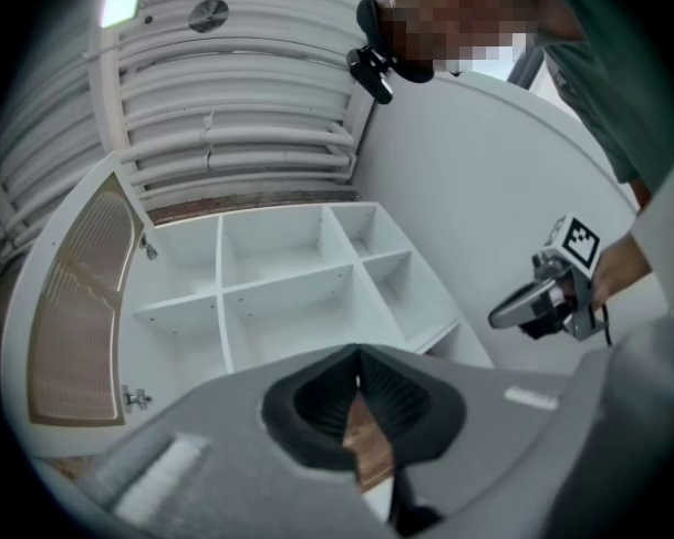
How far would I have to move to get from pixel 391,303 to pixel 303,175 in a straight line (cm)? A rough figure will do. 109 centimeters.
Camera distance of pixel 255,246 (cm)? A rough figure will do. 73 centimeters.
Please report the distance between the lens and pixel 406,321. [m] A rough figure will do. 0.72 meters.
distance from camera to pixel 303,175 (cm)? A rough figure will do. 116 centimeters.
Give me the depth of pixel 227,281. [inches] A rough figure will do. 19 inches.
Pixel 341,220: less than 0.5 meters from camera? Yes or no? No.
